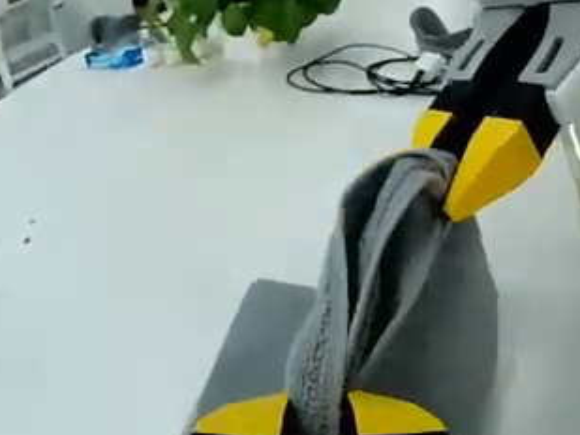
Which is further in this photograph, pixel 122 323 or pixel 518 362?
pixel 122 323

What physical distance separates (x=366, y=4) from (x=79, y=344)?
1233mm

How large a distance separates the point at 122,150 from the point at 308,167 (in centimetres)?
26.8

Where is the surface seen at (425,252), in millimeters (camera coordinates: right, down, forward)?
(53, 14, 151)

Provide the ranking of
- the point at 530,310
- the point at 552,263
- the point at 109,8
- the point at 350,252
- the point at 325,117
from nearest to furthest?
the point at 350,252 → the point at 530,310 → the point at 552,263 → the point at 325,117 → the point at 109,8

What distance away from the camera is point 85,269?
1.186 feet

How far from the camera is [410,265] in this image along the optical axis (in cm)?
14.2

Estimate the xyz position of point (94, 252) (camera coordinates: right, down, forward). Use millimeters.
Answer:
(-204, 36, 378)

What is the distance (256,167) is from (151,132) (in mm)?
198

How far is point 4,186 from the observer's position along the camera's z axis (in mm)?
487

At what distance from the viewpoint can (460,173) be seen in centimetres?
15.3

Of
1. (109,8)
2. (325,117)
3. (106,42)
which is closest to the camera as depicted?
(325,117)

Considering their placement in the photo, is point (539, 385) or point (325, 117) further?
point (325, 117)

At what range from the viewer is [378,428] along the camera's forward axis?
0.084 metres

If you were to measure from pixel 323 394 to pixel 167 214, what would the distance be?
344 millimetres

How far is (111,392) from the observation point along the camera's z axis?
26.4 centimetres

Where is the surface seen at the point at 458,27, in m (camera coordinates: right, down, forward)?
(0.463, -0.540, 0.956)

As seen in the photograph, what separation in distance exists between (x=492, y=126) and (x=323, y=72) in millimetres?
581

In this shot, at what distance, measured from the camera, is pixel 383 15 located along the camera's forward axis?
3.374 ft

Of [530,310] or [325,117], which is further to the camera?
[325,117]

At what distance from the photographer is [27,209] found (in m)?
0.442

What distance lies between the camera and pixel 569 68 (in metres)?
0.129

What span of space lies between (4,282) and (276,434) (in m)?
0.409
